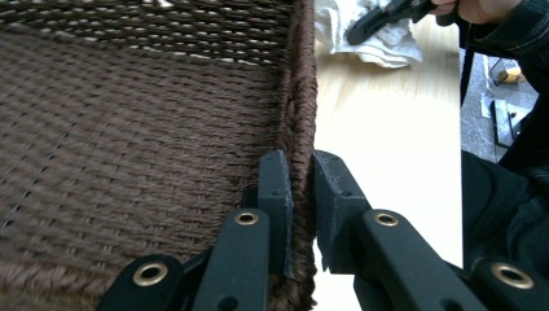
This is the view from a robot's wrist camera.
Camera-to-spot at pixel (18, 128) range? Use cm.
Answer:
22.8 centimeters
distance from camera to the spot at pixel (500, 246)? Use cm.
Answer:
28.6 centimeters
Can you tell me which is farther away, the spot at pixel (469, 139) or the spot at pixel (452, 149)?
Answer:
The spot at pixel (469, 139)
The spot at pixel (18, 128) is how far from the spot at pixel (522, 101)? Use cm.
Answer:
192.0 centimeters
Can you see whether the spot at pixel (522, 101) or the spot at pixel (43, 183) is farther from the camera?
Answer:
The spot at pixel (522, 101)
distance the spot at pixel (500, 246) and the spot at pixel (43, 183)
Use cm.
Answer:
41.8 centimeters
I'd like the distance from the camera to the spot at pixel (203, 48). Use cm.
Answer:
28.1 centimeters
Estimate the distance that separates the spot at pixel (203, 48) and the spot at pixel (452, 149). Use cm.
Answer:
26.9 centimeters
